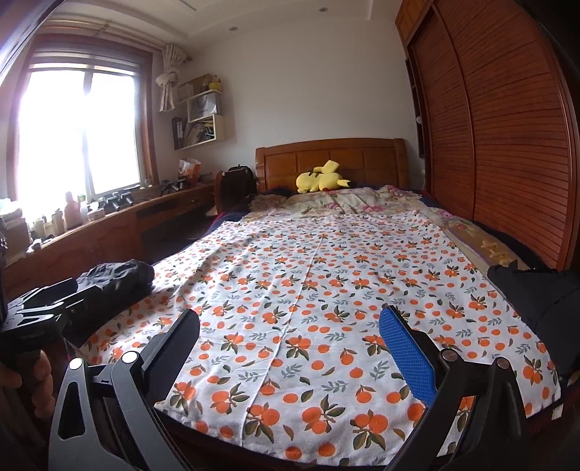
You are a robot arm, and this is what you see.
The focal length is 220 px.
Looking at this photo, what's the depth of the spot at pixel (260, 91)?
1.94 m
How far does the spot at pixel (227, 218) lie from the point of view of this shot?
1.50 m
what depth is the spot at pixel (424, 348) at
0.07 m
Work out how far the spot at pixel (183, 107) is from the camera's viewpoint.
1.97 m
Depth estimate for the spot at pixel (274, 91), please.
1.93 m
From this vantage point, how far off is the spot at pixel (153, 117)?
1.70 m
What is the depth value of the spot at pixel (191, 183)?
2.10 m
